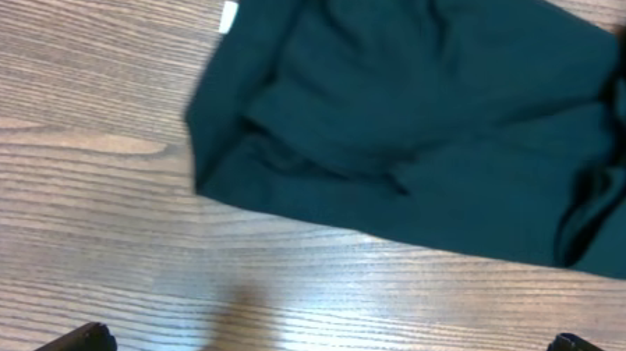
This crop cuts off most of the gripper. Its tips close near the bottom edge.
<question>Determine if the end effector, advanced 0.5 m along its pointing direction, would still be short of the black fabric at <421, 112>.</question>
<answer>no</answer>
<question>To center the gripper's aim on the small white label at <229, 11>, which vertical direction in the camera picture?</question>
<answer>up</answer>
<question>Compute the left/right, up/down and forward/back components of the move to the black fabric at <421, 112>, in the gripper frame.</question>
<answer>0.073 m right; 0.035 m down; 0.289 m forward</answer>
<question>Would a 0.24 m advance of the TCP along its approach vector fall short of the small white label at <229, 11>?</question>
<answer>yes</answer>
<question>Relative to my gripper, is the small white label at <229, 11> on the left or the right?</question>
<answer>left</answer>
